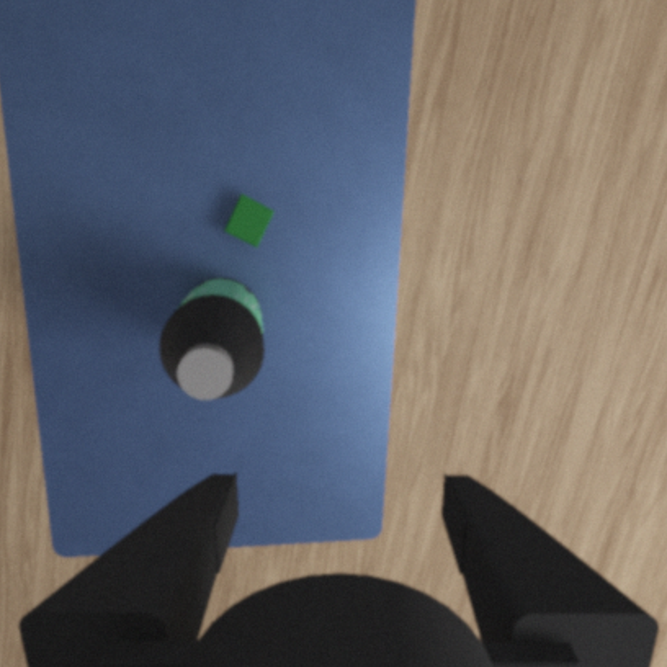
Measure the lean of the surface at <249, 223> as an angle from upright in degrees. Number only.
90
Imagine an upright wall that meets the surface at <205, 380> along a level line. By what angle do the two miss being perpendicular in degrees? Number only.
0
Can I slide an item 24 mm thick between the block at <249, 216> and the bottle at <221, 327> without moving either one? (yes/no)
Yes
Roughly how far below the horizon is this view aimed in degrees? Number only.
76
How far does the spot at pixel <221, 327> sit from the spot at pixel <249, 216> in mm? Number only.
160
